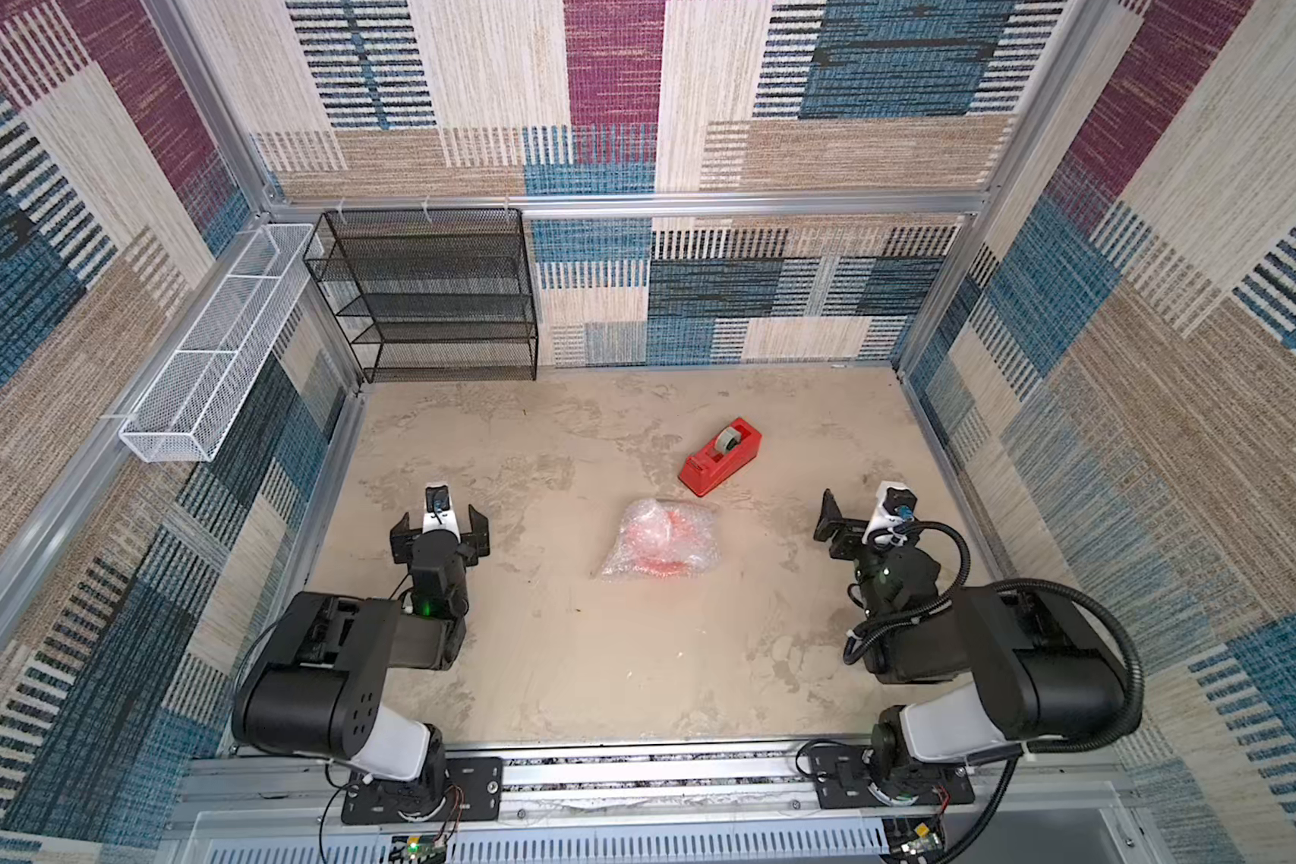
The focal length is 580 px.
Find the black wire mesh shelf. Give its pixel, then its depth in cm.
(426, 295), 111.8 cm
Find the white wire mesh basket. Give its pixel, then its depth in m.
(192, 405), 0.721 m
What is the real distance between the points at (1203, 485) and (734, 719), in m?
0.617
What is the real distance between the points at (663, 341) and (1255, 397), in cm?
84.9
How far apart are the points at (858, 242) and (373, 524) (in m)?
1.009
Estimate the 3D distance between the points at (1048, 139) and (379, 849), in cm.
134.4
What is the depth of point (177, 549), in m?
0.760
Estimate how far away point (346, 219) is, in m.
0.944
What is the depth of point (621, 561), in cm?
88.2
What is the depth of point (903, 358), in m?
1.236
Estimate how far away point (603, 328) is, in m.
1.189
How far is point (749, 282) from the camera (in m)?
1.115
